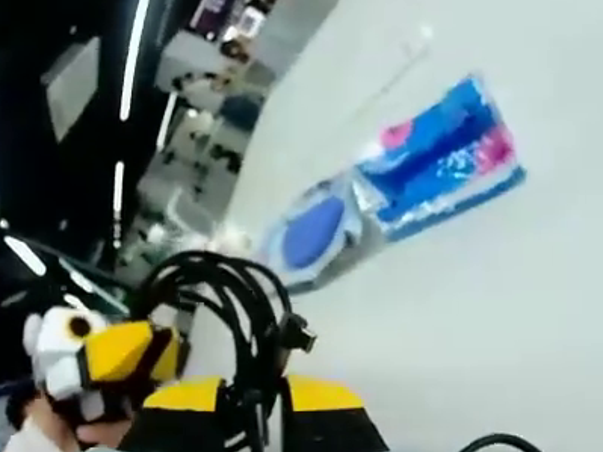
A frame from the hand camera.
Q: Estimate the true distance between point (470,336) and the blue disc located at (312,230). I need it in millimeters.
A: ~226mm.
Q: How far away from the viewer does point (239,117) sit in millimeters?
A: ~3546mm.
Q: What is the Euclidean distance between point (239,117) and point (139,109) in millimeters?
A: ~1973mm.
Q: is the blue disc located at (312,230) further away than 200mm from cam
(yes/no)
A: Yes.
Q: If I'm looking through this camera, how far away is point (139,109) in millimeters?
A: ~4271mm.
